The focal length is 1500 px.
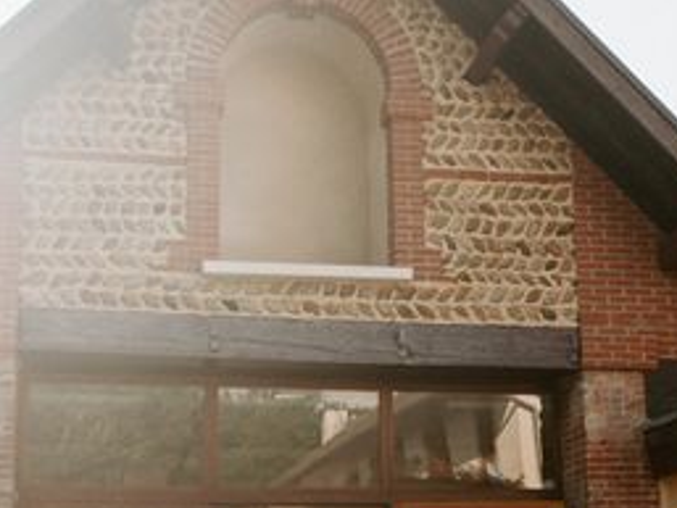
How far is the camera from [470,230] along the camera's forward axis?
33.6 ft

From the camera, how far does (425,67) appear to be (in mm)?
10562

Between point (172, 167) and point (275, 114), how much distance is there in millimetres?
1092

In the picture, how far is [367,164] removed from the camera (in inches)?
425

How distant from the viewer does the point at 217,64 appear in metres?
10.3

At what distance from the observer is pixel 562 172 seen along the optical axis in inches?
412

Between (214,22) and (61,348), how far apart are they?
8.18ft

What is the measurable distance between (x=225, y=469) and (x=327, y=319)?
3.89ft

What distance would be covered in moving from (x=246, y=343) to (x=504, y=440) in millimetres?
1957

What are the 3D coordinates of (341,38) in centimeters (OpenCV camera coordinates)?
(2, -153, 1082)

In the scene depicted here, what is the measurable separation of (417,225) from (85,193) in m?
2.20

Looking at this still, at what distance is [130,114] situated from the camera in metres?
10.1

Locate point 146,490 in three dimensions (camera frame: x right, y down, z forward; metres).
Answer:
(-1.23, 1.52, 9.56)

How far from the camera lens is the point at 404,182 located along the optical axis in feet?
33.5

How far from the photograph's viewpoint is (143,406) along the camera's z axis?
32.0ft

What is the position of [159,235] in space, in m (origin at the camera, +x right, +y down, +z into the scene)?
(-1.16, -0.12, 9.82)

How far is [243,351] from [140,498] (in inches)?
45.3

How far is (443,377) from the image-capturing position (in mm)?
10216
